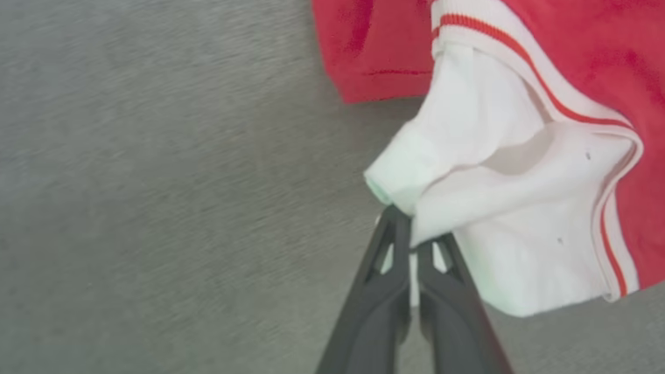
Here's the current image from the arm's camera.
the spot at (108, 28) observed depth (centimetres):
22.6
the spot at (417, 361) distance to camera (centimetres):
19.8
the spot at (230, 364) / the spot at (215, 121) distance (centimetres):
11.2
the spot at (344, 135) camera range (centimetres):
21.5
